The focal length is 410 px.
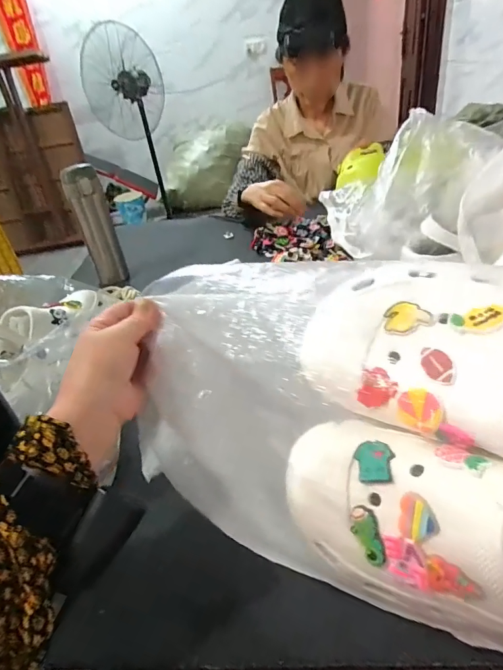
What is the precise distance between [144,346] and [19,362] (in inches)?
9.47

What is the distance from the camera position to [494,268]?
0.824 ft

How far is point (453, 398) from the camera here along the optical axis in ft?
0.70

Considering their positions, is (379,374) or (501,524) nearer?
(501,524)

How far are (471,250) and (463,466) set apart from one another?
0.44 meters

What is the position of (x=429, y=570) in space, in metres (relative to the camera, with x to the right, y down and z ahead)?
(0.096, 0.127, 0.218)

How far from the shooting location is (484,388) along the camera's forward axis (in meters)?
0.20

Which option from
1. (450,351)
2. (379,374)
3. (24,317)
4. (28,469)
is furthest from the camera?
(24,317)

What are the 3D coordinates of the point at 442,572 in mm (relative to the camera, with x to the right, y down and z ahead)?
(100, 125, 212)

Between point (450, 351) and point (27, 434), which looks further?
point (27, 434)

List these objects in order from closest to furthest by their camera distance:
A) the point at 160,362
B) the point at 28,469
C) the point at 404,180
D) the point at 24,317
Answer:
the point at 28,469, the point at 160,362, the point at 24,317, the point at 404,180

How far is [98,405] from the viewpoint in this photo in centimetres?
29.5

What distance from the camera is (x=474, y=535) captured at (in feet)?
0.64

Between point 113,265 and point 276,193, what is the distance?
1.226ft

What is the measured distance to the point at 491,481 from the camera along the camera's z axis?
0.645 ft

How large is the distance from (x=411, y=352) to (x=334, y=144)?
106.7cm

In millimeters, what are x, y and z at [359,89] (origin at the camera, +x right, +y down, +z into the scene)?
(299, -679, 1118)

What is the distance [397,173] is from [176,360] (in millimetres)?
512

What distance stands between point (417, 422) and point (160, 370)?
0.691 feet

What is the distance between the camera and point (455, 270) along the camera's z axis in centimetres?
25.5

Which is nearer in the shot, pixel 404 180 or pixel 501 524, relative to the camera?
pixel 501 524

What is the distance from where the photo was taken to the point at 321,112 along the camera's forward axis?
1.14 m

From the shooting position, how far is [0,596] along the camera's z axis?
0.25m
